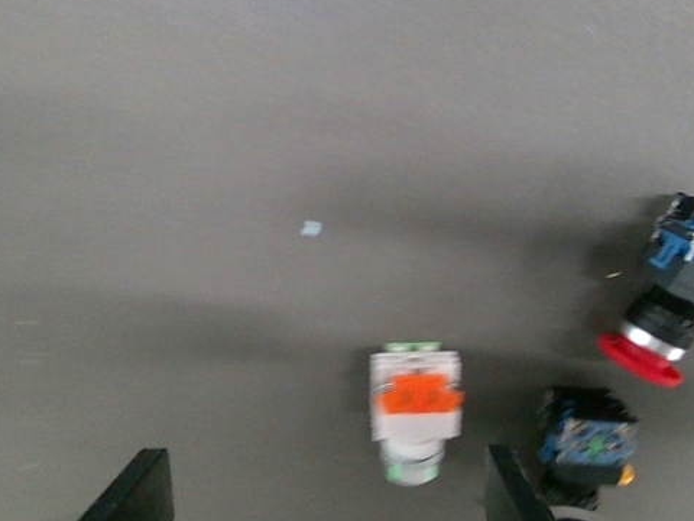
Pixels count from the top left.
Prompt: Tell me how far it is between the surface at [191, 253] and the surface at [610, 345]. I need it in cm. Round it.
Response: Around 19 cm, point to point.

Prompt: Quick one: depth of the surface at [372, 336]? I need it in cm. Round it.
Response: Close to 27 cm.

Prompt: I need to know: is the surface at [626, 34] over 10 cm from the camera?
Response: Yes.

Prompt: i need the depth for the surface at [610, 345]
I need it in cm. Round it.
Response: 25 cm, roughly.

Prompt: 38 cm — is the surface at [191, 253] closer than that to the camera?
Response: Yes.

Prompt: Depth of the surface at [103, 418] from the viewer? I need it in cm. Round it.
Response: 29 cm or so.

